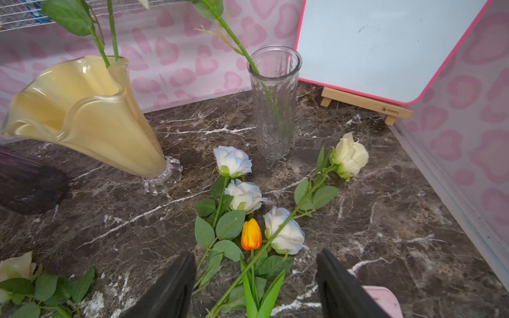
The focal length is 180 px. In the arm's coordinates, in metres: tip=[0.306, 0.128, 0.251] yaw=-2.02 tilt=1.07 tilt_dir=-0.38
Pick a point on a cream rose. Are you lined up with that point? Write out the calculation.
Cream rose: pixel (350, 155)
Spot straight below the gripper: (272, 281)
Offset right in the picture ≈ 0.154 m
Offset up in the picture ≈ 0.178 m
Picture right, in the arm's axes = (cos(yaw), sin(yaw)) = (cos(-2.02), sin(-2.02)) = (-0.434, -0.901)
Picture up, in the arm's axes = (-sin(yaw), cos(yaw)) = (0.901, -0.434)
Move = offset right × picture right + offset up × picture up = 0.154 × (-0.434, -0.901) + 0.178 × (0.901, -0.434) = (0.094, -0.216) m
New position = tip + move = (0.306, 0.128) + (0.094, -0.216) = (0.400, -0.088) m
Distance to move = √(0.094² + (-0.216)²) = 0.236 m
Lined up (within 0.02 m)? 0.236 ≥ 0.02, so no
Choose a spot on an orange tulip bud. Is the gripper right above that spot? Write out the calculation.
Orange tulip bud: pixel (250, 234)
Spot straight below the gripper: (272, 281)
Offset right in the picture ≈ -0.030 m
Offset up in the picture ≈ 0.059 m
Picture right, in the arm's axes = (cos(yaw), sin(yaw)) = (cos(-2.02), sin(-2.02)) = (-0.434, -0.901)
Picture up, in the arm's axes = (-sin(yaw), cos(yaw)) = (0.901, -0.434)
Move = offset right × picture right + offset up × picture up = -0.030 × (-0.434, -0.901) + 0.059 × (0.901, -0.434) = (0.066, 0.001) m
New position = tip + move = (0.306, 0.128) + (0.066, 0.001) = (0.372, 0.129) m
Distance to move = √(0.066² + 0.001²) = 0.066 m
Lined up (within 0.02 m)? 0.066 ≥ 0.02, so no
